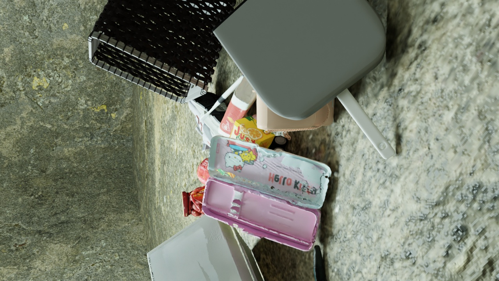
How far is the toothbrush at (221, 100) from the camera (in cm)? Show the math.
Edges: (199, 120), (243, 77)
Physical span across the line of sight ≈ 13.3 cm
Apparent span = sqrt((243 - 199)^2 + (120 - 77)^2) = 62 px
Focal length ≈ 360 px
Depth = focal length * physical span / apparent span = 360 * 13.3 / 62 = 77.2 cm
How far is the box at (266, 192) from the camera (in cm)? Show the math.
Edges: (207, 169), (324, 199)
Physical span across the line of sight ≈ 19.5 cm
Apparent span = sqrt((324 - 207)^2 + (199 - 169)^2) = 121 px
Depth = focal length * physical span / apparent span = 360 * 19.5 / 121 = 58.0 cm
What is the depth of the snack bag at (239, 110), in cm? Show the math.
Edges: (251, 85), (219, 133)
Physical span across the line of sight ≈ 11.1 cm
Apparent span = sqrt((251 - 219)^2 + (133 - 85)^2) = 58 px
Depth = focal length * physical span / apparent span = 360 * 11.1 / 58 = 68.9 cm
